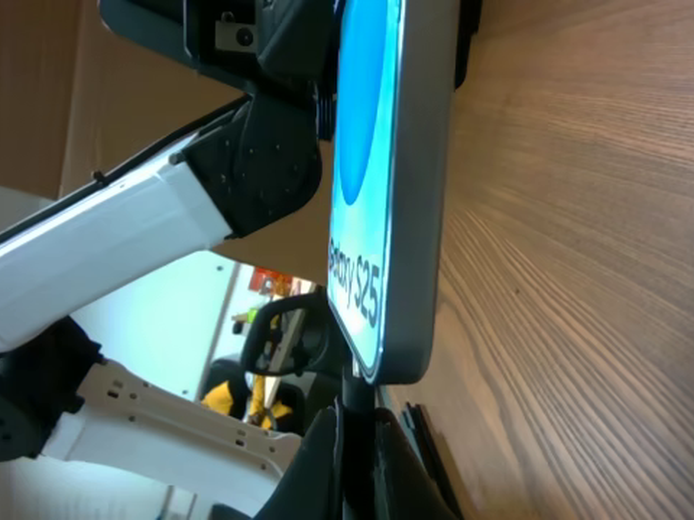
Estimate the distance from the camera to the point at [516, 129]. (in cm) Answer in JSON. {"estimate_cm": 54.0}
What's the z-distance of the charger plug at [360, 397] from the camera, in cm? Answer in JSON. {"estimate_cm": 9.2}
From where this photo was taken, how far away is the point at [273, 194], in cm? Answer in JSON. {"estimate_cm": 25.0}
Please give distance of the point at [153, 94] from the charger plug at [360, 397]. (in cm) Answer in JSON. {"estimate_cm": 84.3}
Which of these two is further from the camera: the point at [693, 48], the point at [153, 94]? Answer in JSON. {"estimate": "point at [153, 94]"}
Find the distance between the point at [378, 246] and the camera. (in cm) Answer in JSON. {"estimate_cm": 6.4}
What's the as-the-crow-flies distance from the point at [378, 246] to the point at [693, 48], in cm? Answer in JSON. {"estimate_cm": 39.4}
